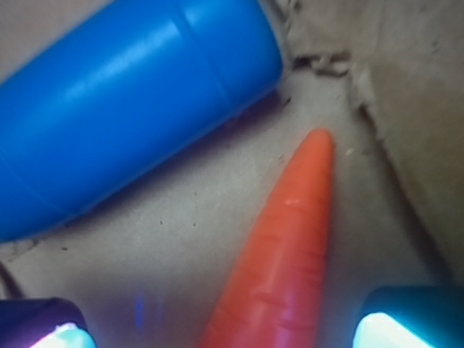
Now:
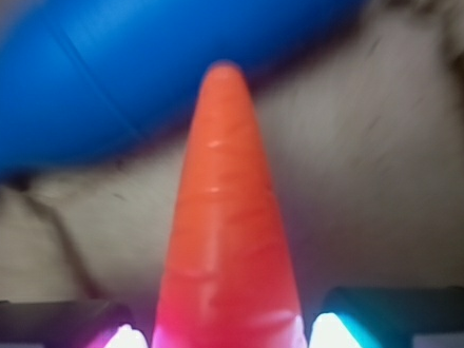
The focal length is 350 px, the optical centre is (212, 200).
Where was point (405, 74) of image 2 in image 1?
[318, 123]
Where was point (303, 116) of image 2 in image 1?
[227, 166]
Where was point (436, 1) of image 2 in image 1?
[342, 54]
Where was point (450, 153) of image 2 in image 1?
[367, 194]
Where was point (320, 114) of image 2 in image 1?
[242, 164]
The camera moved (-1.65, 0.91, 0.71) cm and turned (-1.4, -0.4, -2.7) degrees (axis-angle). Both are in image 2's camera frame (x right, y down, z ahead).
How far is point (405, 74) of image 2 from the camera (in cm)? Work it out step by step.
Match in image 1: (318, 123)
Lens distortion: too large to triangulate
Estimated depth ≈ 7.7 cm
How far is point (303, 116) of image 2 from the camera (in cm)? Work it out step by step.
Match in image 1: (227, 166)
Lens distortion: small
Without the rotation = (227, 166) rotated by (1.4, 0.4, 2.7) degrees = (231, 158)
Parallax in x = 231 - 303 = -72 px
Pixels from centre = 231 - 212 = 19 px
Depth = (focal length * move right - pixels from centre * move ahead) / parallax = (350 * (-1.65) - 19 * 0.71) / (-72) = (-577.5 - 13.49) / (-72) = -590.99 / (-72) = 8.2 cm
